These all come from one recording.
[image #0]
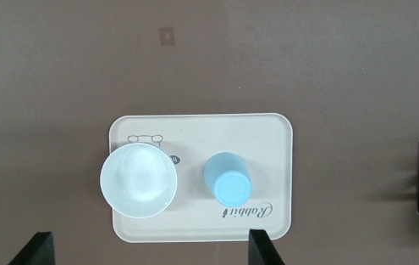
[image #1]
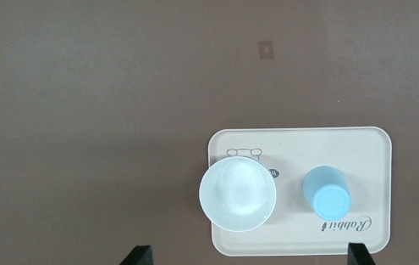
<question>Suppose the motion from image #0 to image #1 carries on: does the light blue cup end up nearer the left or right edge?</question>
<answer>right</answer>
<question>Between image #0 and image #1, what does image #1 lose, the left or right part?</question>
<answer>right</answer>
